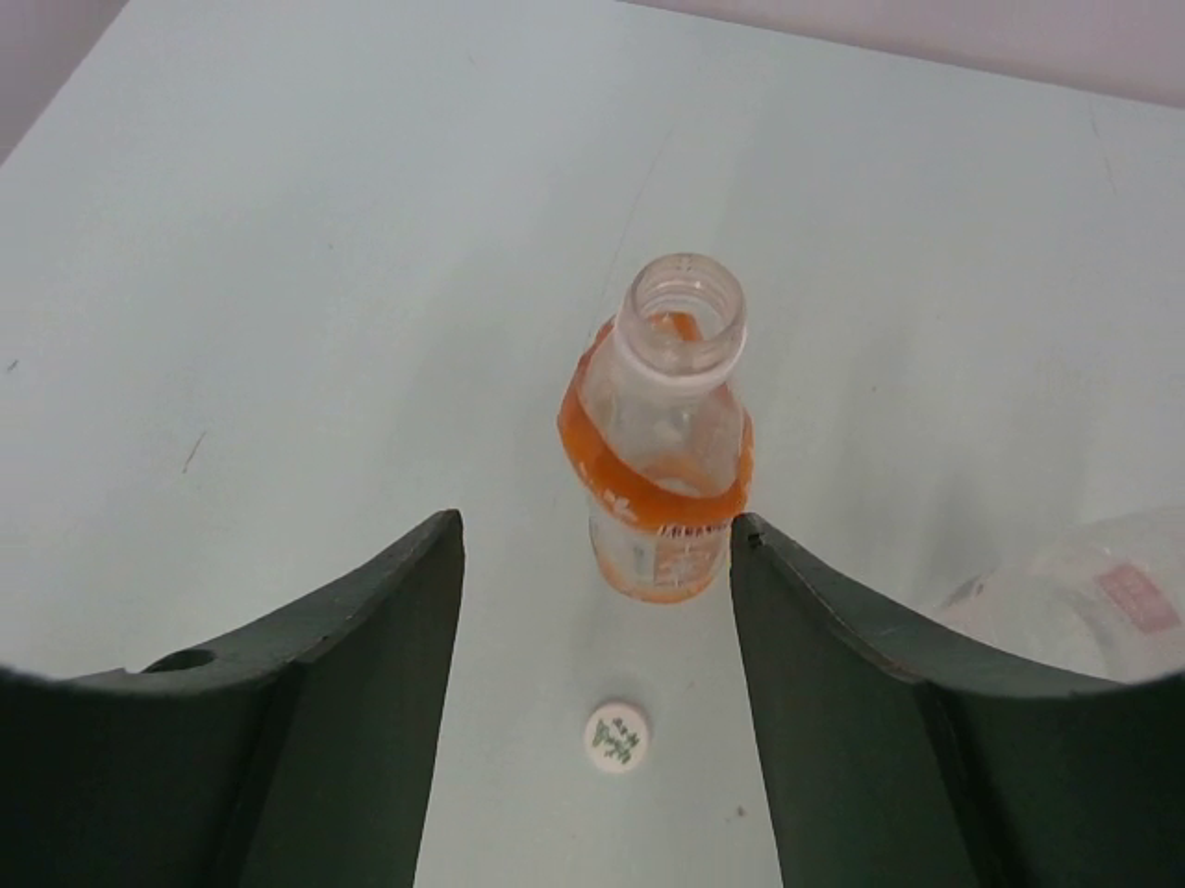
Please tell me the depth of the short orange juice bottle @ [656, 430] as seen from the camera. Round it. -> Somewhere near 7 inches.
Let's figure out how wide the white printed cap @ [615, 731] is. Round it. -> 1 inch or so.
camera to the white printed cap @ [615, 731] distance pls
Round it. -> Maybe 13 inches.
